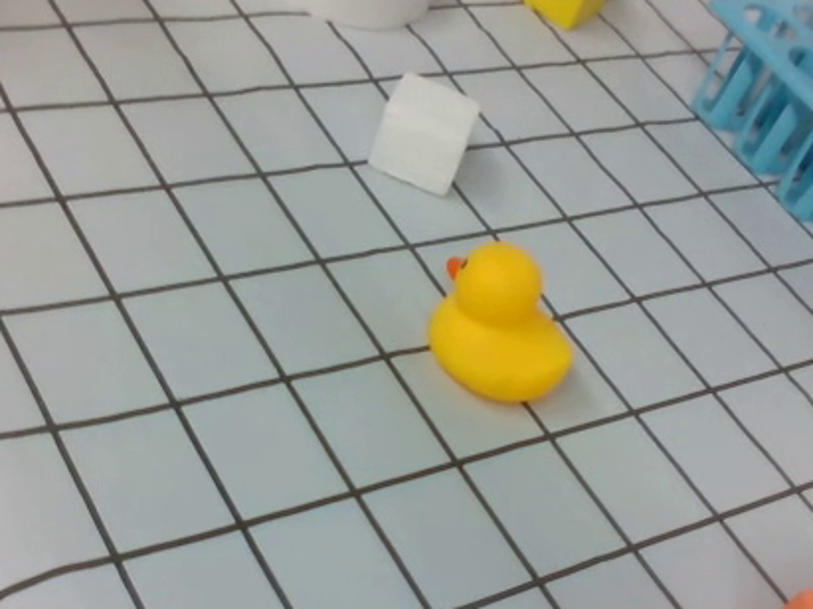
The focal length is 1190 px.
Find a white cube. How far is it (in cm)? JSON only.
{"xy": [426, 125], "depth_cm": 46.1}
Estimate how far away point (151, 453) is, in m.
0.36
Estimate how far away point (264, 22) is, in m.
0.52
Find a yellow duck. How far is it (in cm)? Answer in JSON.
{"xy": [495, 343], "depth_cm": 40.1}
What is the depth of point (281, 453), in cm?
37.2
